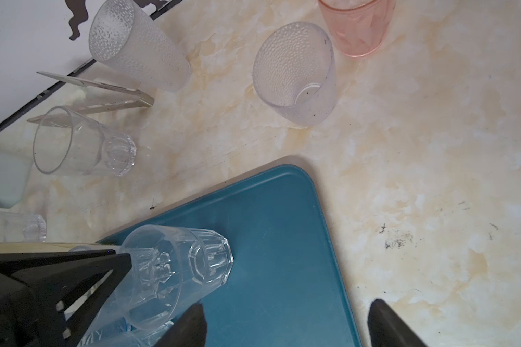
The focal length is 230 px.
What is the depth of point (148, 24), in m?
0.268
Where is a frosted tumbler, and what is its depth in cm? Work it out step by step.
Pixel: (130, 44)
Edge pixels: (117, 71), (159, 28)
Apparent span = sqrt((159 - 117)^2 + (71 - 28)^2) = 60 px
Real span: about 7.0 cm
Depth = focal length * real span / apparent span = 230 * 7.0 / 60 = 26.8 cm
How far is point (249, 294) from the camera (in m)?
0.271
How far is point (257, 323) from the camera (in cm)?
26.3
